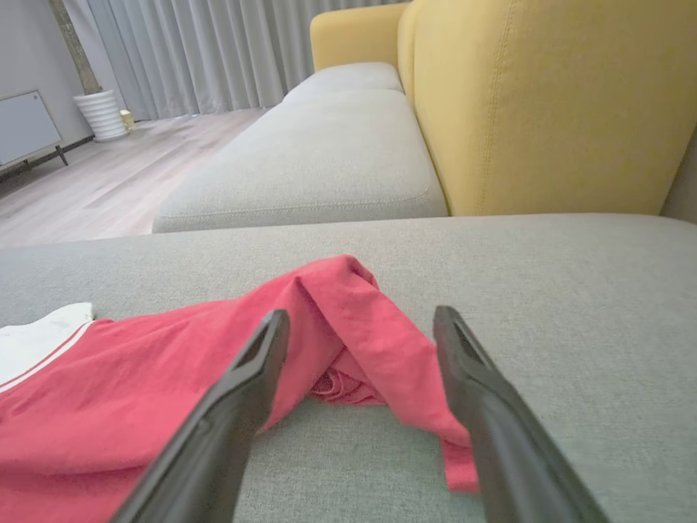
Query: How far back from the lens is pixel (x=94, y=31)? [mm] A rough figure will do.
Result: Roughly 3358 mm
Query: How far back from the lens is pixel (x=602, y=86)? [mm] A rough figure will do.
Result: Roughly 447 mm
Query: How far back from the lens is pixel (x=14, y=128)? [mm] A rough figure will do.
Result: Roughly 2191 mm
Query: How far back from the lens is pixel (x=639, y=490)? [mm] A rough figure will do.
Result: Roughly 168 mm
Query: How far back from the lens is pixel (x=398, y=373)? [mm] A rough figure will do.
Result: Roughly 184 mm
Query: How far back from the lens is pixel (x=152, y=102)? [mm] A rough figure will do.
Result: Roughly 3747 mm
Query: Determine the distance from pixel (x=398, y=373) to pixel (x=94, y=31). [mm] A rough figure will do.
Result: Roughly 4494 mm
